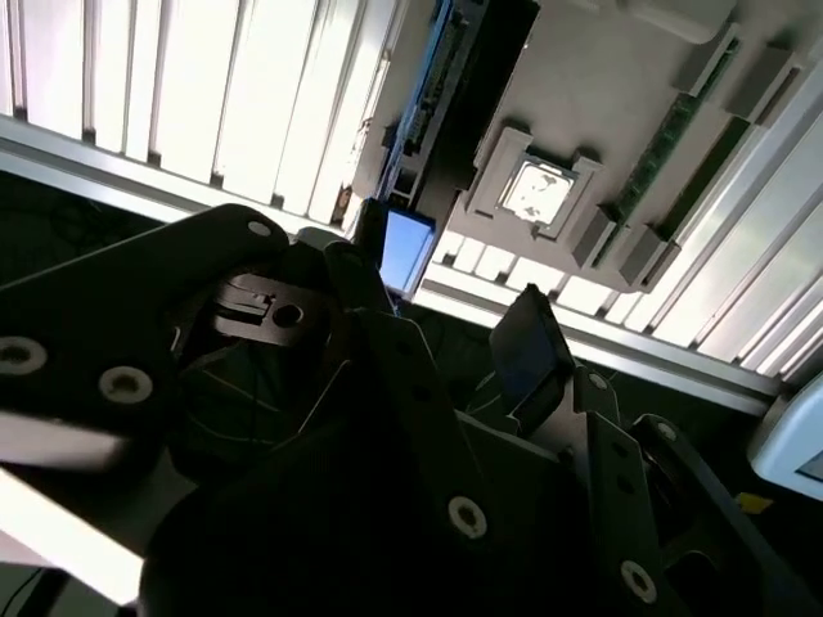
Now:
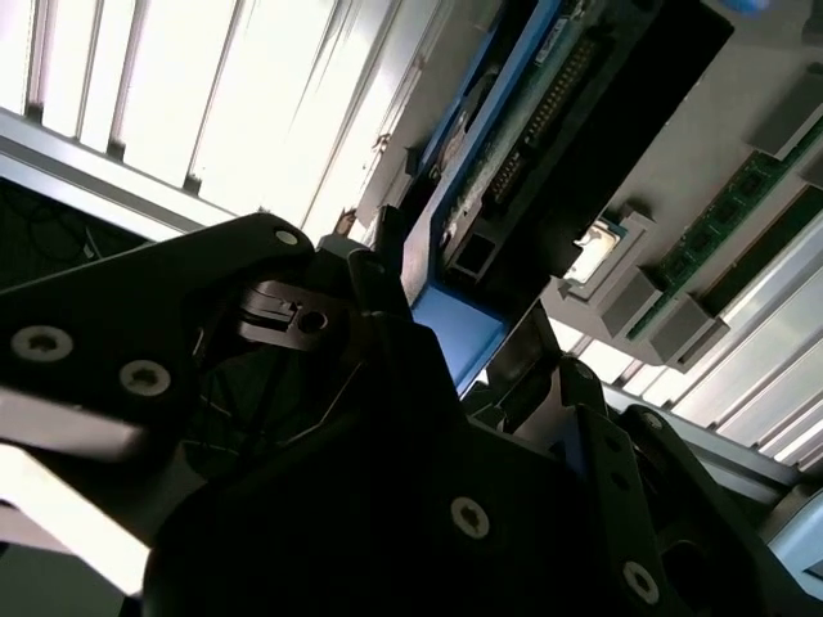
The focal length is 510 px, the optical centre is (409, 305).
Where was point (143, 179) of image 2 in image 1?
[178, 180]
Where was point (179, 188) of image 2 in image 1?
[207, 184]
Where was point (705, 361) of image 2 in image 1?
[670, 281]
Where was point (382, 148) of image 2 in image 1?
[367, 130]
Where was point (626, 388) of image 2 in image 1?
[608, 317]
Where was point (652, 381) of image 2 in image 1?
[631, 308]
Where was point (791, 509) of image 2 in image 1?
[776, 416]
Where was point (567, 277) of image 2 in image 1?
[533, 219]
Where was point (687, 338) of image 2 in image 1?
[646, 261]
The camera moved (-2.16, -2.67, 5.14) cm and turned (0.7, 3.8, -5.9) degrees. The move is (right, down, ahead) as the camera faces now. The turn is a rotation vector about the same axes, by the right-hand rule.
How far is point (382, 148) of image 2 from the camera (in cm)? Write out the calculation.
In image 1: (367, 130)
Lens distortion: small
Corrected for the turn = (367, 130) rotated by (-0.7, -3.8, 5.9) degrees = (351, 131)
Shift in x = 351 - 382 = -31 px
Pixels from centre = 351 - 409 = -58 px
Depth = (focal length * move right - pixels from centre * move ahead) / shift = (510 * (-2.16) - (-58) * 5.14) / (-31) = (-1101.6 - (-298.12)) / (-31) = -803.48 / (-31) = 25.9 cm
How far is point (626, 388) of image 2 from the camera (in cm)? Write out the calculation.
In image 1: (608, 317)
Lens distortion: small
Corrected for the turn = (608, 317) rotated by (-0.7, -3.8, 5.9) degrees = (568, 341)
Shift in x = 568 - 626 = -58 px
Pixels from centre = 568 - 409 = 159 px
Depth = (focal length * move right - pixels from centre * move ahead) / shift = (510 * (-2.16) - 159 * 5.14) / (-58) = (-1101.6 - 817.26) / (-58) = -1918.86 / (-58) = 33.1 cm
